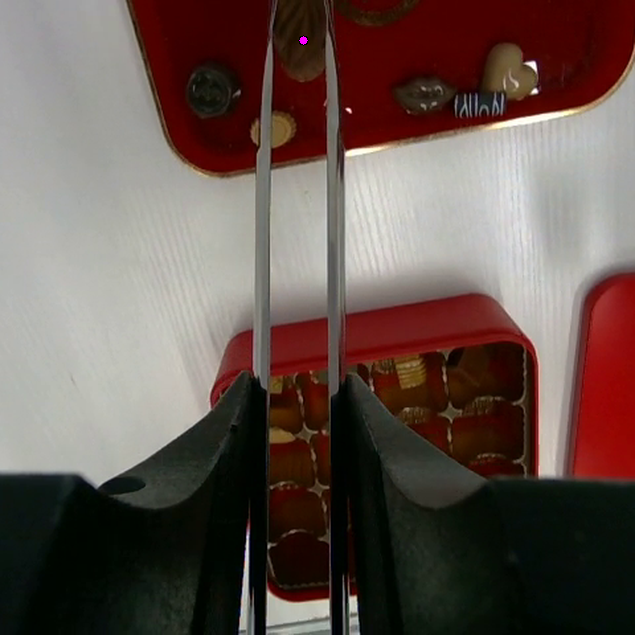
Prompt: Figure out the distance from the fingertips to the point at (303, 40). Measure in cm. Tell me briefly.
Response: Something like 10 centimetres.

